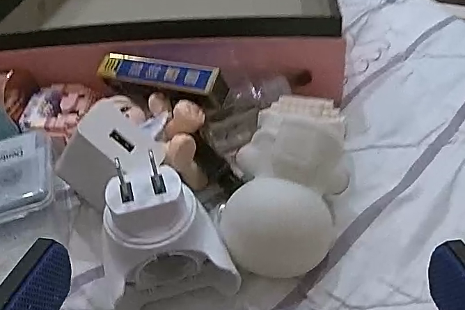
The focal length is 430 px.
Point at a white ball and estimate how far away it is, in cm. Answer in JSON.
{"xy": [278, 228], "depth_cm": 16.5}
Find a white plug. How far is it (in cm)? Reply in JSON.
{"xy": [161, 238], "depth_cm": 15.0}
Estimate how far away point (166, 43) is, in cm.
25.2
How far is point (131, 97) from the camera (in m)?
0.25
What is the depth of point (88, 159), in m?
0.19
